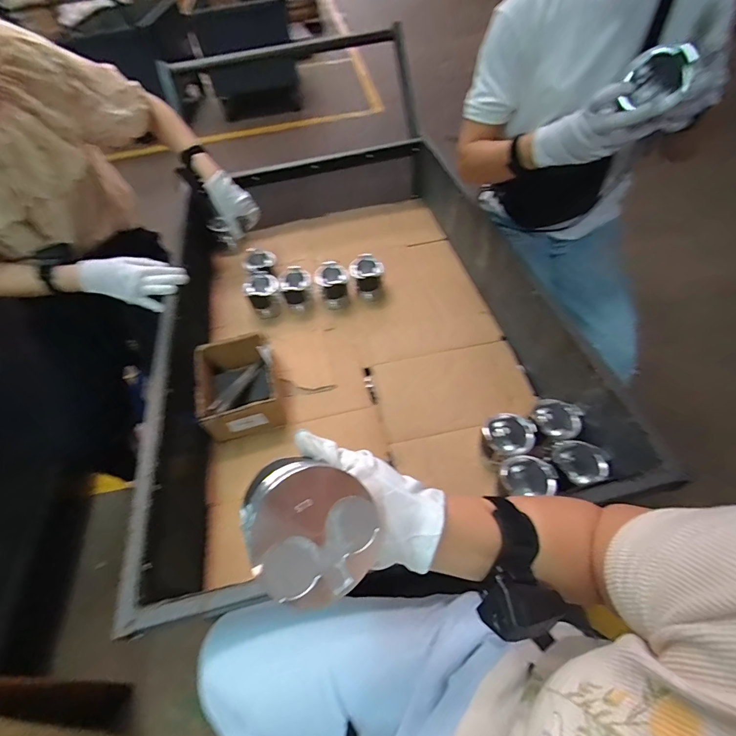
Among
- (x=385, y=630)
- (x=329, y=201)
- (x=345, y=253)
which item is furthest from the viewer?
(x=329, y=201)

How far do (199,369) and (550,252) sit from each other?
924 millimetres

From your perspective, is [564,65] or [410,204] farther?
[410,204]

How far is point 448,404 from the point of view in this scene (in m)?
0.81

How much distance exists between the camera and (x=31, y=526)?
973 millimetres

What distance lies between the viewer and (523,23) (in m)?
0.67

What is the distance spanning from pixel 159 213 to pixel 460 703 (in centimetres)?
120.8

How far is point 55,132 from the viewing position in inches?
29.10

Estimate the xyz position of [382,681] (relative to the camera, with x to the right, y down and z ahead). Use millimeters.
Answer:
(16, 359, 442)

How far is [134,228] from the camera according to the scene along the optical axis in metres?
1.02

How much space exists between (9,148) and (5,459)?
2.313 feet

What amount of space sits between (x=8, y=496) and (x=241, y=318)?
2.311 feet

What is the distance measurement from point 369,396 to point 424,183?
0.83 meters

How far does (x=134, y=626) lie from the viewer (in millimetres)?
458

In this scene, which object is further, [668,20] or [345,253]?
[345,253]

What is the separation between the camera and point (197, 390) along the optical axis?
2.554ft

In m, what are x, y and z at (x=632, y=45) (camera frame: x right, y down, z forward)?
(0.421, -0.513, 0.614)

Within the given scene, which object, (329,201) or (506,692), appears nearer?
(506,692)

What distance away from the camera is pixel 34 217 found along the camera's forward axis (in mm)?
761

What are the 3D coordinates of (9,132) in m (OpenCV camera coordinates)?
(-0.646, -0.424, 0.696)

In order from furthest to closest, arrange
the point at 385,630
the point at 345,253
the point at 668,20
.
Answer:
1. the point at 345,253
2. the point at 668,20
3. the point at 385,630

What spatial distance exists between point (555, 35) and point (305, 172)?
0.72 m

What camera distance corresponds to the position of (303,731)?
17.82 inches
